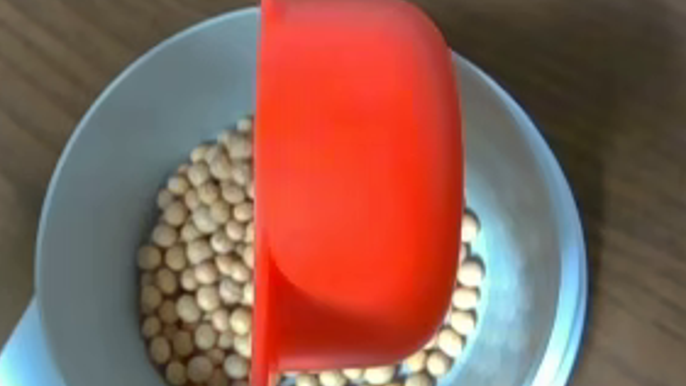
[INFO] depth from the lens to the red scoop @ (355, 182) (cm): 9.6
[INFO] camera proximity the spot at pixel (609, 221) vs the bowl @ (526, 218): bowl @ (526, 218)
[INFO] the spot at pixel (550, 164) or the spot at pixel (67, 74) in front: spot at pixel (550, 164)
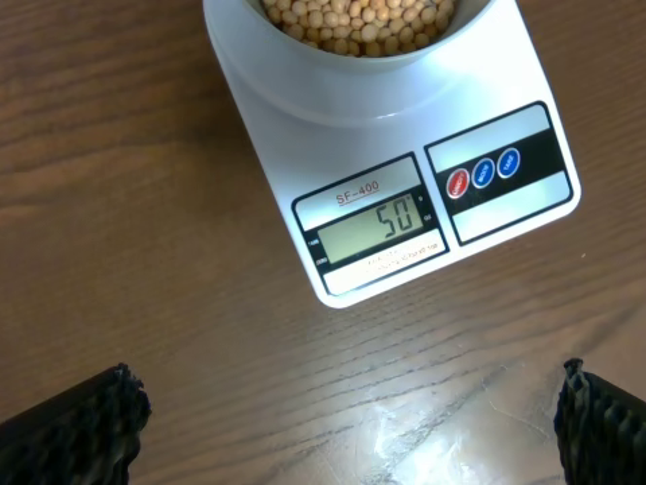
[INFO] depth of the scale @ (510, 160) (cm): 22.0
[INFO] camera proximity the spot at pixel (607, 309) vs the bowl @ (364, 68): bowl @ (364, 68)
